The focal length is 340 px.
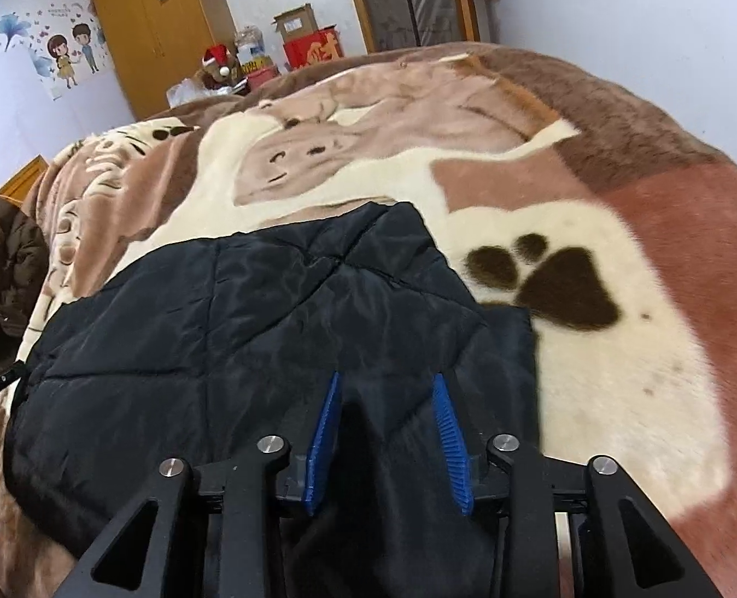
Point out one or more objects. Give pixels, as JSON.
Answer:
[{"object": "black jacket", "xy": [223, 323]}, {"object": "blanket", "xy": [688, 312]}]

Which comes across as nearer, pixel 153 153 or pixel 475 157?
pixel 475 157

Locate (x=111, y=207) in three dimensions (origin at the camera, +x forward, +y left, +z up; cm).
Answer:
(52.5, 53.3, 18.6)

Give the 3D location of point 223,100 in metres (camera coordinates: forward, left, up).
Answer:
(0.921, 0.502, 0.671)

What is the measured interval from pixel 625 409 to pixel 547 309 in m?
0.086

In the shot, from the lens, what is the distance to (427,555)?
7.9 cm

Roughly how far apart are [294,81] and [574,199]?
909 mm

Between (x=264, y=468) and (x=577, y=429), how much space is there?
16.7 centimetres

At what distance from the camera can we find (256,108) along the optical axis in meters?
0.622

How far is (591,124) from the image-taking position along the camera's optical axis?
306 millimetres

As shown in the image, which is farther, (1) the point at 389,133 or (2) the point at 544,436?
(1) the point at 389,133

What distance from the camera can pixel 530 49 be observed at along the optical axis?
58.41 inches

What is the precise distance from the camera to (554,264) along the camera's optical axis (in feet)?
0.729

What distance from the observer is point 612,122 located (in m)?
0.294

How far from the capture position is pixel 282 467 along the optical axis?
71mm

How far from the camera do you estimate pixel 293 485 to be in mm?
66

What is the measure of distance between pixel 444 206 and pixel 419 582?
0.299 metres

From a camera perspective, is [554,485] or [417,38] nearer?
[554,485]
